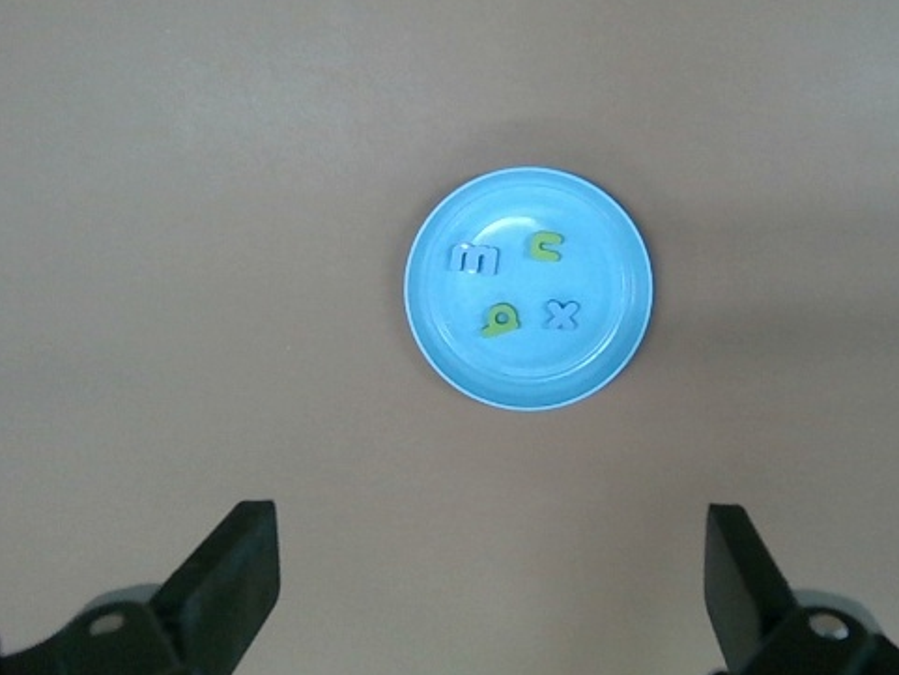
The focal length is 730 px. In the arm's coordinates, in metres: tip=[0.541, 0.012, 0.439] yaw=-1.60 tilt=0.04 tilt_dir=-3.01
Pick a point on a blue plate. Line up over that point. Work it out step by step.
Blue plate: at (527, 268)
Going straight down, the gripper lands at: (521, 280)
Gap right in the picture ≈ 0.006 m
Gap up in the picture ≈ 0.010 m
Picture right, in the arm's axes = (cos(yaw), sin(yaw)) = (cos(-1.60), sin(-1.60)) = (-0.029, -1.000)
Picture up, in the arm's axes = (-sin(yaw), cos(yaw)) = (1.000, -0.029)
Move = gap right × picture right + gap up × picture up = 0.006 × (-0.029, -1.000) + 0.010 × (1.000, -0.029) = (0.010, -0.006) m
Goal = tip + move = (0.541, 0.012) + (0.010, -0.006) = (0.551, 0.006) m
Distance to move = √(0.010² + (-0.006)²) = 0.012 m
Lined up to begin with (within 0.02 m)? 0.012 < 0.02, so yes
